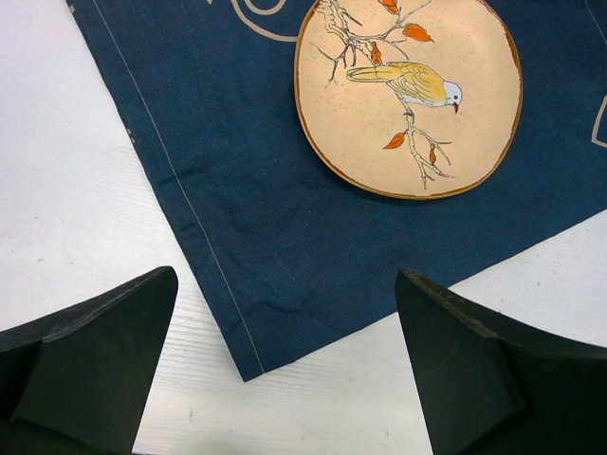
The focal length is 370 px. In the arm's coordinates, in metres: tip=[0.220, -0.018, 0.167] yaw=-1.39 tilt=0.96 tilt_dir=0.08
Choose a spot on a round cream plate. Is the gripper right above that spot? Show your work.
Round cream plate: at (410, 84)
Going straight down, the gripper lands at: (266, 266)
Offset right in the image ≈ 0.120 m
Offset up in the image ≈ 0.158 m
Image right, in the arm's axes = (cos(yaw), sin(yaw)) = (cos(-1.39), sin(-1.39)) = (0.180, -0.984)
Image up, in the arm's axes = (-sin(yaw), cos(yaw)) = (0.984, 0.180)
Move = offset right × image right + offset up × image up = 0.120 × (0.180, -0.984) + 0.158 × (0.984, 0.180) = (0.177, -0.090) m
New position = tip + move = (0.220, -0.018) + (0.177, -0.090) = (0.397, -0.108) m
Length of the move = √(0.177² + (-0.090)²) = 0.199 m
Lined up (within 0.02 m)? 0.199 ≥ 0.02, so no
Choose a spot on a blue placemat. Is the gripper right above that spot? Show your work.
Blue placemat: at (296, 253)
Going straight down, the gripper lands at: (266, 266)
Offset right in the image ≈ 0.025 m
Offset up in the image ≈ 0.012 m
Image right, in the arm's axes = (cos(yaw), sin(yaw)) = (cos(-1.39), sin(-1.39)) = (0.180, -0.984)
Image up, in the arm's axes = (-sin(yaw), cos(yaw)) = (0.984, 0.180)
Move = offset right × image right + offset up × image up = 0.025 × (0.180, -0.984) + 0.012 × (0.984, 0.180) = (0.016, -0.022) m
New position = tip + move = (0.220, -0.018) + (0.016, -0.022) = (0.236, -0.040) m
Length of the move = √(0.016² + (-0.022)²) = 0.027 m
Lined up (within 0.02 m)? 0.027 ≥ 0.02, so no
